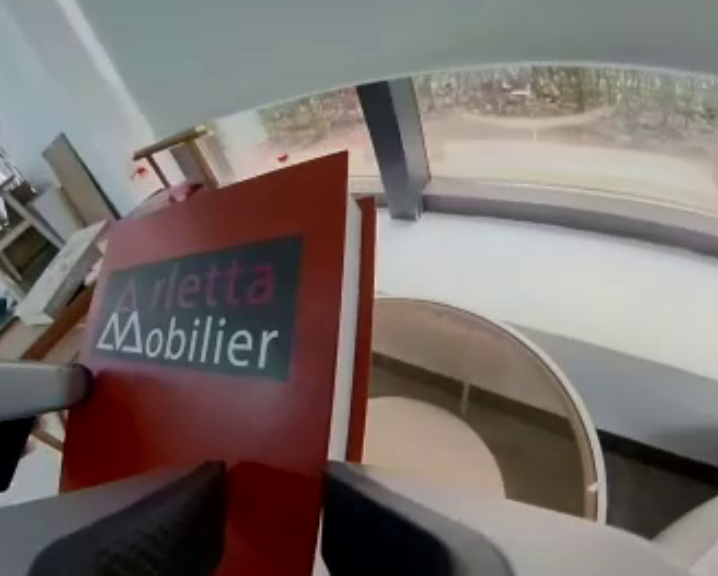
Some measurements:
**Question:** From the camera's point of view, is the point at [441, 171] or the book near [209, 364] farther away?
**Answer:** point at [441, 171]

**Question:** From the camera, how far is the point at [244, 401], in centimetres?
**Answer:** 11.2

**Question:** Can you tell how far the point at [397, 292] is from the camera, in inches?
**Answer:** 27.3

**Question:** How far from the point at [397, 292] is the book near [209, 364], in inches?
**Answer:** 23.3

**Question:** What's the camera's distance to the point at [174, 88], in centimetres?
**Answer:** 80.0

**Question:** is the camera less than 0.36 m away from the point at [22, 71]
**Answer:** No.

